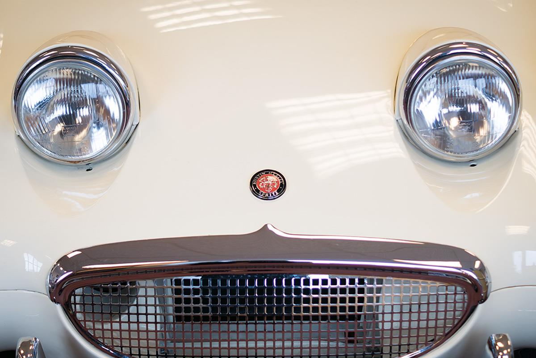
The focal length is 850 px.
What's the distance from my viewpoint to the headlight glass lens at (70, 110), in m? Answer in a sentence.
The depth at the headlight glass lens at (70, 110) is 1.38 meters.
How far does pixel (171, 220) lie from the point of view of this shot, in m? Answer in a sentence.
Looking through the camera, pixel (171, 220) is about 1.37 meters away.
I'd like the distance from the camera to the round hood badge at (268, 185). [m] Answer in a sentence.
The range from the camera to the round hood badge at (268, 185) is 1.39 meters.
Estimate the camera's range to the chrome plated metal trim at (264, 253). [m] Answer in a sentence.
In camera coordinates, the chrome plated metal trim at (264, 253) has a depth of 1.32 meters.
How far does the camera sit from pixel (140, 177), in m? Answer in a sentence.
The image puts pixel (140, 177) at a depth of 1.42 meters.
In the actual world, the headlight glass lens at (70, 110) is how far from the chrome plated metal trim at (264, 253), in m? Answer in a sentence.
A string stretched from the headlight glass lens at (70, 110) to the chrome plated metal trim at (264, 253) would measure 0.39 meters.
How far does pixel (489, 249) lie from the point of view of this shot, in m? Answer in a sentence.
In camera coordinates, pixel (489, 249) has a depth of 1.36 meters.
